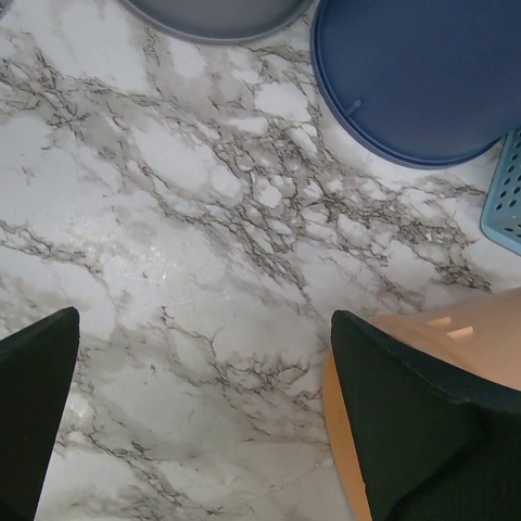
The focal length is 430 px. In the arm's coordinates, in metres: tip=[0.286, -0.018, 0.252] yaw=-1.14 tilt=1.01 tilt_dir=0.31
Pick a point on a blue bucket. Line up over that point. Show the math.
Blue bucket: at (427, 80)
Where the gripper would land: (166, 320)
Error right in the picture ≈ 0.198 m
Error up in the picture ≈ 0.187 m
Picture right, in the arm's axes = (cos(yaw), sin(yaw)) = (cos(-1.14), sin(-1.14)) = (0.418, -0.909)
Picture up, in the arm's axes = (-sin(yaw), cos(yaw)) = (0.909, 0.418)
Move = error right × picture right + error up × picture up = 0.198 × (0.418, -0.909) + 0.187 × (0.909, 0.418) = (0.253, -0.102) m
Goal = tip + move = (0.286, -0.018) + (0.253, -0.102) = (0.539, -0.120) m
Distance to move = √(0.253² + (-0.102)²) = 0.273 m
Lined up already (within 0.02 m)? 0.273 ≥ 0.02, so no
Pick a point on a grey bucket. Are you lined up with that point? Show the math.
Grey bucket: at (197, 21)
Where the gripper would land: (166, 320)
Error right in the picture ≈ 0.024 m
Error up in the picture ≈ 0.277 m
Picture right, in the arm's axes = (cos(yaw), sin(yaw)) = (cos(-1.14), sin(-1.14)) = (0.418, -0.909)
Picture up, in the arm's axes = (-sin(yaw), cos(yaw)) = (0.909, 0.418)
Move = error right × picture right + error up × picture up = 0.024 × (0.418, -0.909) + 0.277 × (0.909, 0.418) = (0.262, 0.094) m
Goal = tip + move = (0.286, -0.018) + (0.262, 0.094) = (0.548, 0.076) m
Distance to move = √(0.262² + 0.094²) = 0.278 m
Lined up (within 0.02 m)? 0.278 ≥ 0.02, so no
